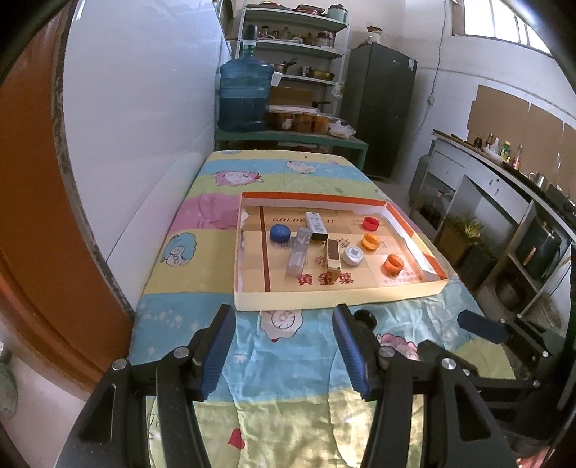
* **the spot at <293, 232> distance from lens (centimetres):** 34.1
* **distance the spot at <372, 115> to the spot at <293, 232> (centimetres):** 204.3
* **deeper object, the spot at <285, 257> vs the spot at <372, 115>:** spot at <372, 115>
